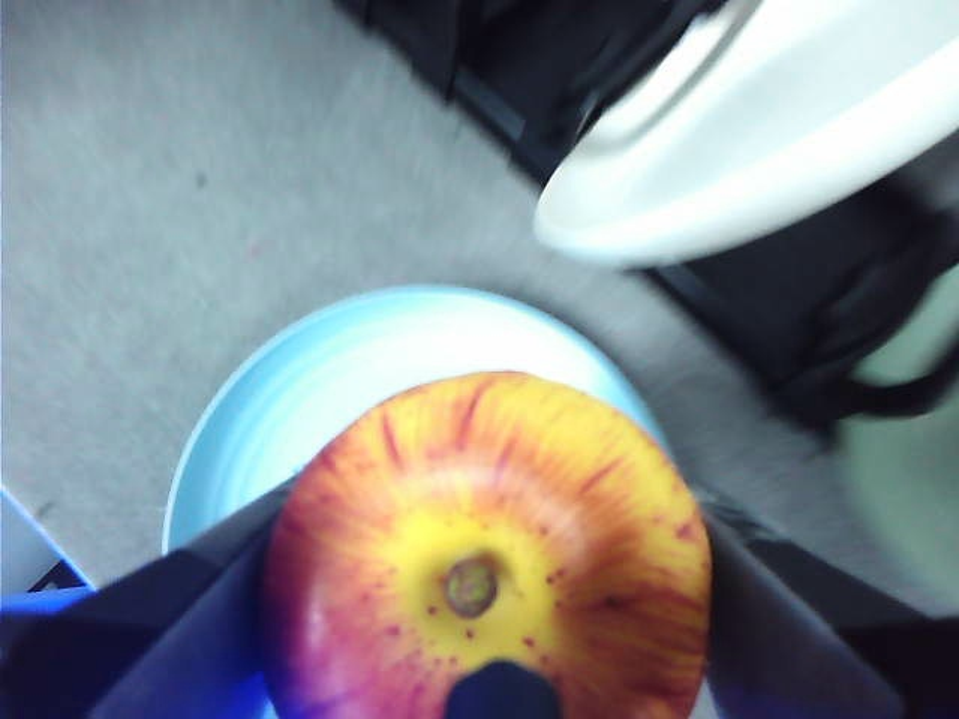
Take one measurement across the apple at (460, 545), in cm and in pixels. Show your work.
Physical span ≈ 6.1 cm
Endpoints: (268, 545), (708, 545)
Span in pixels = 708 - 268 = 440 px
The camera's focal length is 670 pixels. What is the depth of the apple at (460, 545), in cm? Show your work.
Distance = focal length · physical span / span in pixels = 670 · 6.1 / 440 = 9.3 cm
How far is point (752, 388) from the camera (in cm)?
30.0
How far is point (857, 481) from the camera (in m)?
0.294
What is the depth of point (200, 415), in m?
0.294
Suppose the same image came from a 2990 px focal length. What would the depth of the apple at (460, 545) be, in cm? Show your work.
Distance = focal length · physical span / span in pixels = 2990 · 6.1 / 440 = 41.5 cm
